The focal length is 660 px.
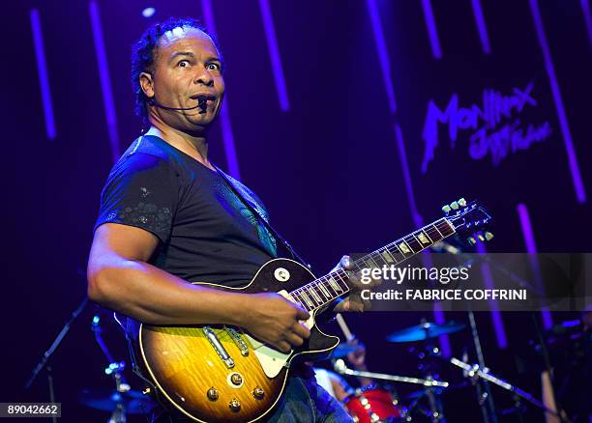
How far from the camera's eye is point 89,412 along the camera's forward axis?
6887mm

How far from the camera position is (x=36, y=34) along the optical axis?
6.70m

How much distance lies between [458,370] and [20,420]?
5.11m

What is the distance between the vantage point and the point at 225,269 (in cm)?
260

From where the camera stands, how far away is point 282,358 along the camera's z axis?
2459 millimetres

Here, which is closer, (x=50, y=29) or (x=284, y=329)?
(x=284, y=329)

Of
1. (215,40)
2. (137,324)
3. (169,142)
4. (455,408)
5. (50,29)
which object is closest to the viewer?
(137,324)

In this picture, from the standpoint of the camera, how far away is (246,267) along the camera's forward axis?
2.65 metres

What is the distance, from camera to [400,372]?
8.06 metres

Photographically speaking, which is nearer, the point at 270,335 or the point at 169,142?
the point at 270,335

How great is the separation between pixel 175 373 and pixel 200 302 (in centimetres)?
25

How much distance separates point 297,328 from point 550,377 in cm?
394

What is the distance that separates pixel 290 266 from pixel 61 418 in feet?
16.0

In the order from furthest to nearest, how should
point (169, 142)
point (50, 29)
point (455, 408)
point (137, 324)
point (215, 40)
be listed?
point (455, 408), point (50, 29), point (215, 40), point (169, 142), point (137, 324)

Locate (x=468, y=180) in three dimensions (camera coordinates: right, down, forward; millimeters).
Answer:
(2031, -370, 7781)

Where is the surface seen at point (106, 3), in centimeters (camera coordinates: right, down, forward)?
(-201, -222, 704)

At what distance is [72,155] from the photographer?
6801 millimetres

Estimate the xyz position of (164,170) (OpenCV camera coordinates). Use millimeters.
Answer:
(-508, -159, 2562)

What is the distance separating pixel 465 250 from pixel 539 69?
242 centimetres

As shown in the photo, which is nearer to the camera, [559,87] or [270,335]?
[270,335]

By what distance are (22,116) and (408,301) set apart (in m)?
4.59

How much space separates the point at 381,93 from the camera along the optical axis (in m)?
7.96

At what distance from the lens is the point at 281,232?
24.9 ft
